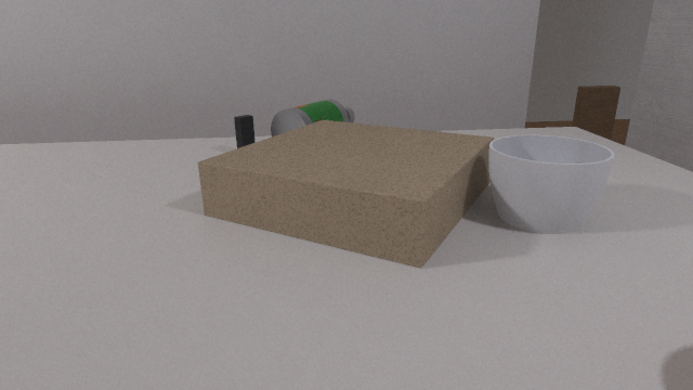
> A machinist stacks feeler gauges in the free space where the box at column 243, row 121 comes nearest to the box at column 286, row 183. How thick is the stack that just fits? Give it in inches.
3.8
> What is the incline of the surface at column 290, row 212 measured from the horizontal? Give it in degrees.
90
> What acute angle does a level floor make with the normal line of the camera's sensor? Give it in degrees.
20
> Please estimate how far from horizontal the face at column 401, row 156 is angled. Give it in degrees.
0
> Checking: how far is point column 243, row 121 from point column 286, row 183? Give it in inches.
10.5
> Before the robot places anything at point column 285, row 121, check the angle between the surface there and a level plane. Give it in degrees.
90
